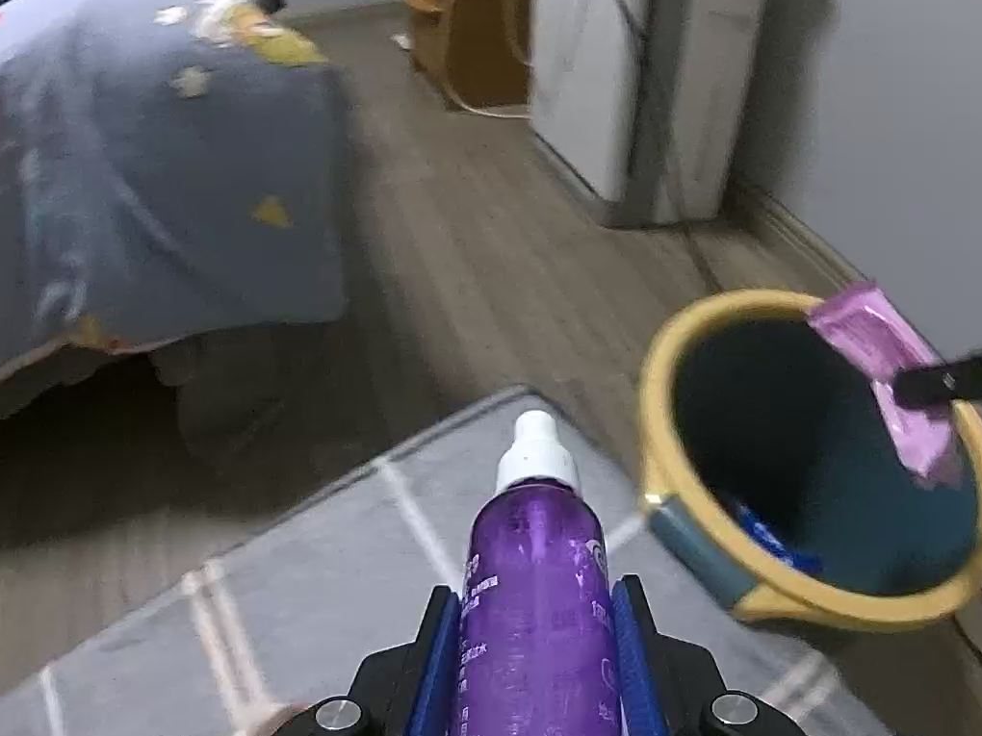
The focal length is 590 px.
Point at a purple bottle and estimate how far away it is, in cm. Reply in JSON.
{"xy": [536, 687], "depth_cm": 9.0}
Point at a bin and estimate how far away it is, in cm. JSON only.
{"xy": [734, 591], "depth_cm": 27.1}
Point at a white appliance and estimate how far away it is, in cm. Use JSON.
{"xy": [637, 52], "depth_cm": 68.6}
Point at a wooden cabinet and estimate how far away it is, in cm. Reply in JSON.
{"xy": [464, 4], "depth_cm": 104.6}
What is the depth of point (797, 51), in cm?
70.3
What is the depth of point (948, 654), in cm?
49.5
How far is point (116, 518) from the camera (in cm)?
54.9
